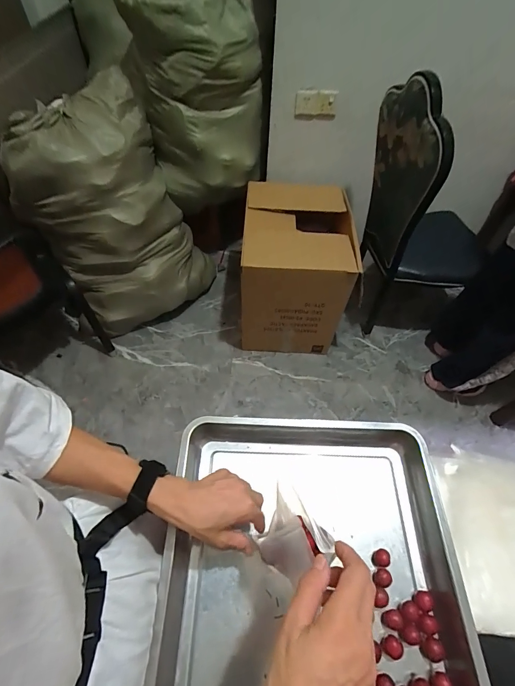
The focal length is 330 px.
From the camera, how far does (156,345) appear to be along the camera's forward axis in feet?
5.62

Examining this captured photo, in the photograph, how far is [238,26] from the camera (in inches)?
52.18

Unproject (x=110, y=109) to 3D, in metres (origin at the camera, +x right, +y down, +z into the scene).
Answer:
(-0.516, -0.821, 1.152)

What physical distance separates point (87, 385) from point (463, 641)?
1596 millimetres

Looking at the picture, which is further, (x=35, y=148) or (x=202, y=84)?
(x=202, y=84)

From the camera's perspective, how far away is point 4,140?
1.10 metres

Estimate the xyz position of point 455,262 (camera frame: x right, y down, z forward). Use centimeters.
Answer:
(82.8, -33.9, 136.9)

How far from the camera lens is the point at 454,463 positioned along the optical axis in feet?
1.74

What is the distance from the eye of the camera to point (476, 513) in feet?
1.62

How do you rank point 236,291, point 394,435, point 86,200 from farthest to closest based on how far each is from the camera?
point 236,291
point 86,200
point 394,435

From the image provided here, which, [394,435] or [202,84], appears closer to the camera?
[394,435]

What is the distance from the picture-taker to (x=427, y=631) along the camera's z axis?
422 millimetres

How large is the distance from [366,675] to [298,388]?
1410 millimetres

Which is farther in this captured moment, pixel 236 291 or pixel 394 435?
pixel 236 291

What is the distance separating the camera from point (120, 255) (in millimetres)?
1417

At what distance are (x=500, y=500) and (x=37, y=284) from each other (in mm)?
1537

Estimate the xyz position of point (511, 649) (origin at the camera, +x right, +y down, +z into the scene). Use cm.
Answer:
(30.7, 37.1, 39.6)

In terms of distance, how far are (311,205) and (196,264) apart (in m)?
0.76

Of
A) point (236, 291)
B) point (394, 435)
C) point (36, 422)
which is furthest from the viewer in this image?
point (236, 291)

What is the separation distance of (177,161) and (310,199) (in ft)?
2.09

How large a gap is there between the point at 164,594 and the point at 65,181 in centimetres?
131.7

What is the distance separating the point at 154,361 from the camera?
1657 mm

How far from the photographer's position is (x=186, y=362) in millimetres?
1665
